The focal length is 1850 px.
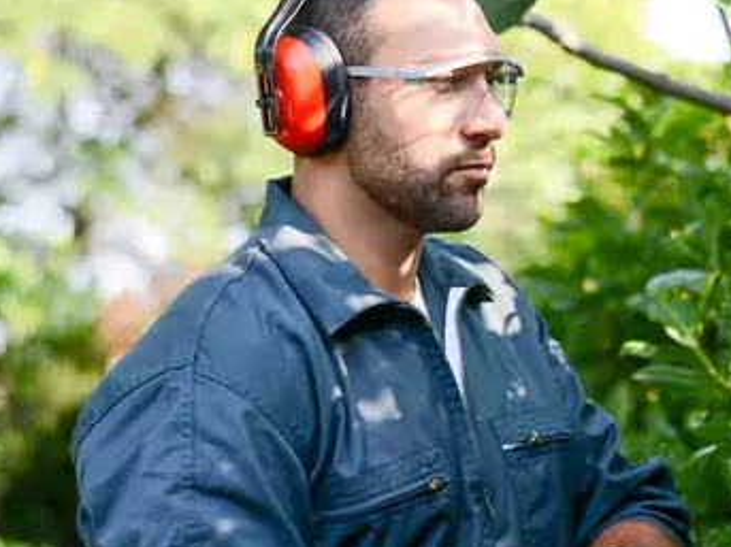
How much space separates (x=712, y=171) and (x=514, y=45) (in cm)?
1834

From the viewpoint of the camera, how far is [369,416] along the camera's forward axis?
7.63 ft

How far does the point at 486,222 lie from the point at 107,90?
5.88 meters

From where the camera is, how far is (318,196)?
8.37 ft

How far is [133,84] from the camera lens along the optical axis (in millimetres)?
23757

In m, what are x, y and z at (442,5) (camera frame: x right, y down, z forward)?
(0.10, -0.36, 2.51)

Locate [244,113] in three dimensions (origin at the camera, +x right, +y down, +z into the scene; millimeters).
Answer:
(-1520, -2002, 23349)

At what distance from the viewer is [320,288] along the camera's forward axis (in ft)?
7.74

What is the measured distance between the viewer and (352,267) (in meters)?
2.42

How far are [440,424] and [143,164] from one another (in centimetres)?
2120

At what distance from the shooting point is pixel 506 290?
9.05 feet

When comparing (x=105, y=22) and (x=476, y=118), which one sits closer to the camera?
(x=476, y=118)

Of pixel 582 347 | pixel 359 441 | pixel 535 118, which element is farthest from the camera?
pixel 535 118

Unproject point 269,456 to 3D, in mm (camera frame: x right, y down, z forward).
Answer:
(-112, 214, 2168)

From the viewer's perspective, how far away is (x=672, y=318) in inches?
106

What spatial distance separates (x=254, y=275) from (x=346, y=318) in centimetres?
13

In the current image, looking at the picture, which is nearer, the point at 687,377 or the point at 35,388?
the point at 687,377

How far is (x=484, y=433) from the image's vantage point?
2.45m

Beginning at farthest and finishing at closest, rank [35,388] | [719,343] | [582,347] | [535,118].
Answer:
[535,118]
[35,388]
[582,347]
[719,343]

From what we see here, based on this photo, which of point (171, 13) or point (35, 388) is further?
point (171, 13)

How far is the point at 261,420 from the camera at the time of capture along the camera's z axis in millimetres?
2173

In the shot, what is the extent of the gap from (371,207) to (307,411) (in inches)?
14.9

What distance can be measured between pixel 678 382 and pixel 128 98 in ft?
70.4
